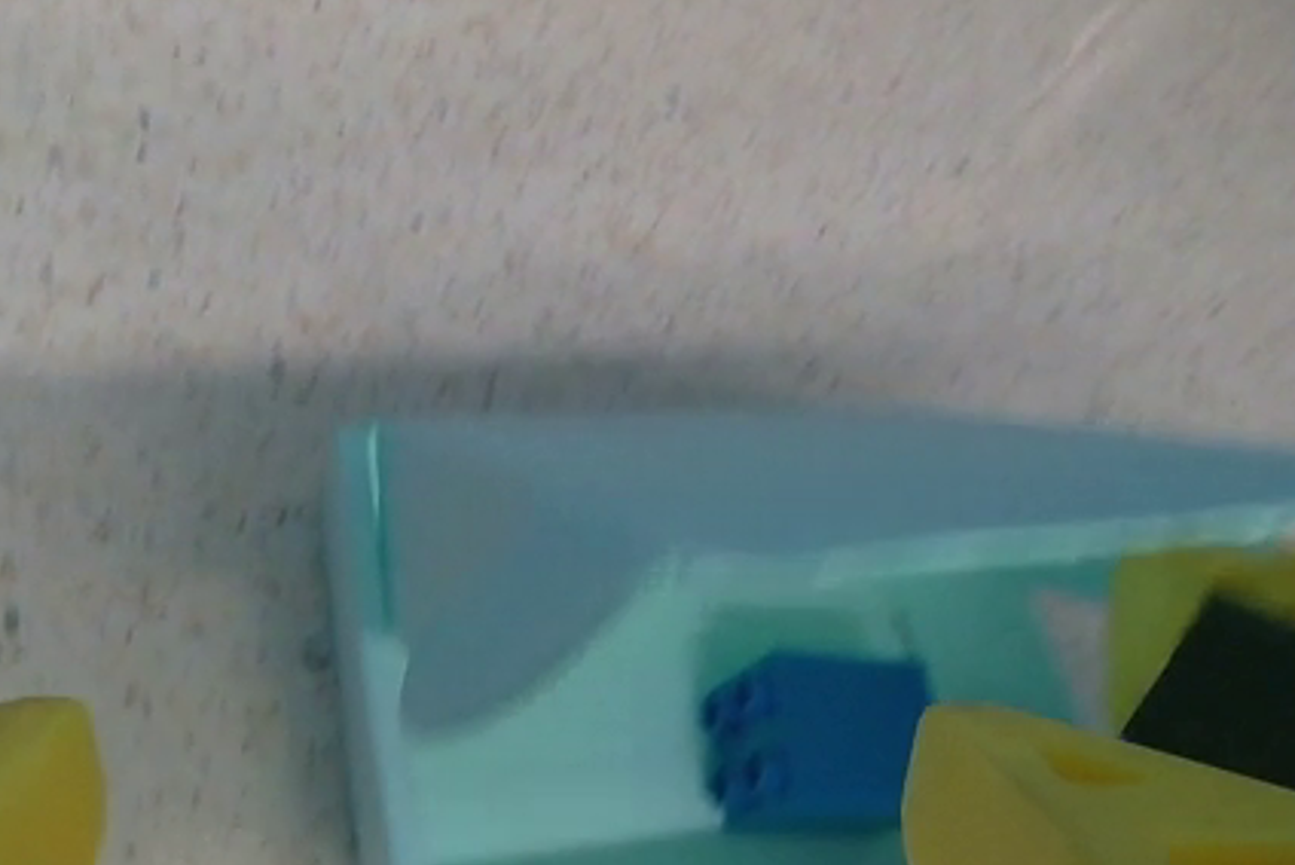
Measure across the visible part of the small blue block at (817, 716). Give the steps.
Physical size ≈ 3.6 cm
Edge pixels: (817, 655), (817, 826)
Size in pixels = 826 - 655 = 171 px
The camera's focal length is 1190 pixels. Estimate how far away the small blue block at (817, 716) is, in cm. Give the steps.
Distance from the camera = focal length * physical size / size in pixels = 1190 * 3.6 / 171 = 25.1 cm
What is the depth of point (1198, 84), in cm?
49.1
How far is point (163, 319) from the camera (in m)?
0.295
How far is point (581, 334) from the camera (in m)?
0.330
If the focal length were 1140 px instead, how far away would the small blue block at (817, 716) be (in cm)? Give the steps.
Distance from the camera = focal length * physical size / size in pixels = 1140 * 3.6 / 171 = 24.0 cm
